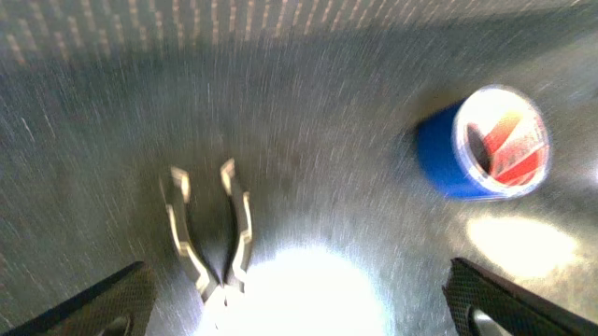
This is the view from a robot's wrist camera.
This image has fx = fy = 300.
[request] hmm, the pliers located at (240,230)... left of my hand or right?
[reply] Left
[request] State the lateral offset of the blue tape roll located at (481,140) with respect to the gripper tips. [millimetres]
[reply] 190 millimetres to the right
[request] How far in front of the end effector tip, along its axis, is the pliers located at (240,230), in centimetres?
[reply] 12.0 centimetres
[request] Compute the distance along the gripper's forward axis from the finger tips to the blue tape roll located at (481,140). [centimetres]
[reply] 24.9 centimetres
